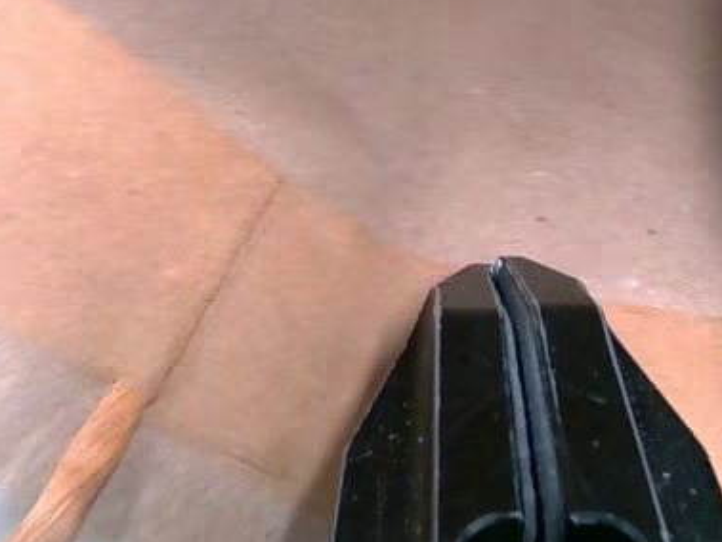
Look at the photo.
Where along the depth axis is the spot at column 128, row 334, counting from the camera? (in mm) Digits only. 96
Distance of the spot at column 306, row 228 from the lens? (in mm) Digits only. 109
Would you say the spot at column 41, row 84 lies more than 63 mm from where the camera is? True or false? True.
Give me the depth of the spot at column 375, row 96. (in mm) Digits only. 127
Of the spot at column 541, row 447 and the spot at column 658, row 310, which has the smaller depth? spot at column 541, row 447
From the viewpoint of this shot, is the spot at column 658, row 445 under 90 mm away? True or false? True.
